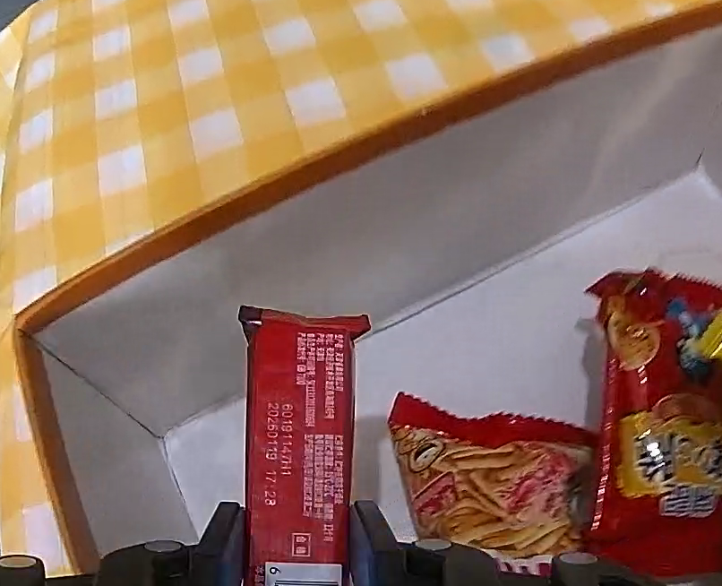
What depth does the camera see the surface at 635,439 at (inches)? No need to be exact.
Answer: 8
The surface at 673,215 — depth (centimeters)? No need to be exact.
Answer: 29
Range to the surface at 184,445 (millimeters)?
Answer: 265
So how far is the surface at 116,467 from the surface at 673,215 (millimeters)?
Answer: 264
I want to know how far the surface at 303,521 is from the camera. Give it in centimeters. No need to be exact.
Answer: 14
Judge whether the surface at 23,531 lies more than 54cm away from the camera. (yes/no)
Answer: No.
